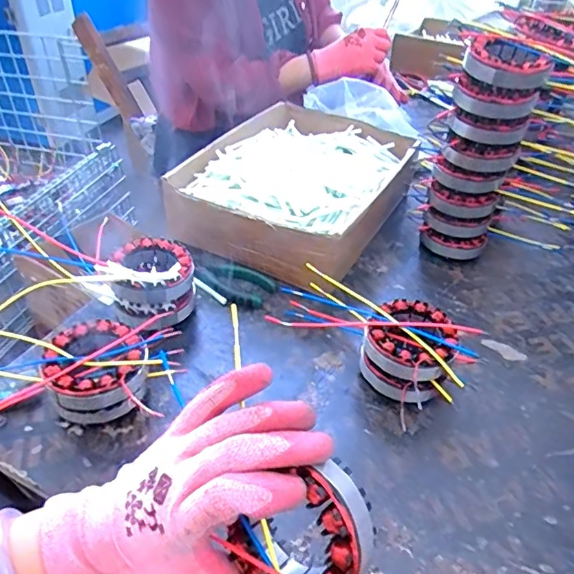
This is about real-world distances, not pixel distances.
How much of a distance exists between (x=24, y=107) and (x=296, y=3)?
2.880ft

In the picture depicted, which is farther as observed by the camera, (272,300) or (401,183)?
(401,183)

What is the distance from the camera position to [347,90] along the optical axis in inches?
30.90

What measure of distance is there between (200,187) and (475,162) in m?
0.34

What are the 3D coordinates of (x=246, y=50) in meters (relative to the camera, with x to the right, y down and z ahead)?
(-0.074, -0.424, 0.909)

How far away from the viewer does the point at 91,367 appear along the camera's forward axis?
42.6cm

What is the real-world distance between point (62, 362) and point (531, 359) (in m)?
0.46

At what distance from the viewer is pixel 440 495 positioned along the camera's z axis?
41.8cm

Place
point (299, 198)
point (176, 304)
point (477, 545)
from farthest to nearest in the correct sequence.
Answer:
1. point (299, 198)
2. point (176, 304)
3. point (477, 545)

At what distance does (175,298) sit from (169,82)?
0.68m

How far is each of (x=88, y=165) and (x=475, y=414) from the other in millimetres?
1127

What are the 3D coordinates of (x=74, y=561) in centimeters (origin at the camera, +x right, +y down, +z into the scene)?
(-11.9, 15.4, 28.4)

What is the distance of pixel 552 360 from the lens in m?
0.54

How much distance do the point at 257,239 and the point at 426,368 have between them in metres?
0.24

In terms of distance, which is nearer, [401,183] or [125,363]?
[125,363]

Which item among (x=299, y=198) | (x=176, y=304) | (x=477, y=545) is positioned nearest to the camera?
(x=477, y=545)

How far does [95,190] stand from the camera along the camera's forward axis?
1298 millimetres

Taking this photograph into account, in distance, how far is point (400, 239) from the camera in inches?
27.16

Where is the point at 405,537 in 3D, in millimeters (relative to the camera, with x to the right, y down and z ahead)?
(91, 193, 390)

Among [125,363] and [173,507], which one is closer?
[173,507]

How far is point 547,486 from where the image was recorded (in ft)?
1.41

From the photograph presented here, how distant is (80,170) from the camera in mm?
1246

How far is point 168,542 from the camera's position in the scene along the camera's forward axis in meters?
0.26
